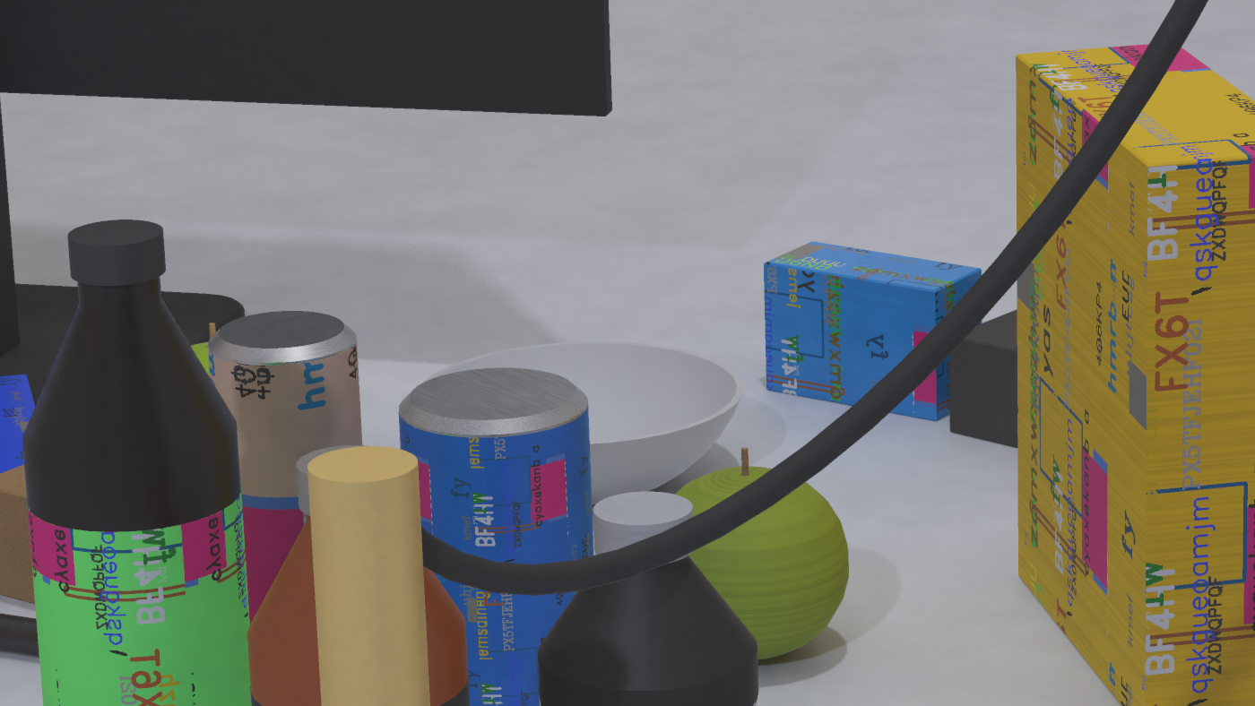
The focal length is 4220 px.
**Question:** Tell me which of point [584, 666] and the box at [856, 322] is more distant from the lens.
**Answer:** The box at [856, 322] is farther.

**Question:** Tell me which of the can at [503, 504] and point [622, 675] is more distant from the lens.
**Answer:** The can at [503, 504] is farther.

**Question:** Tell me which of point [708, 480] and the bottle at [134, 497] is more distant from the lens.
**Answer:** Point [708, 480] is farther.

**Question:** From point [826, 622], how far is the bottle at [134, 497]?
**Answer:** About 0.3 m.

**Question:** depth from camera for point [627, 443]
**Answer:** It's about 1.7 m away.

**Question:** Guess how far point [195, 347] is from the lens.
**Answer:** It's roughly 1.7 m from the lens.

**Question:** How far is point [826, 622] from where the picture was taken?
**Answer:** 1.5 m, roughly.

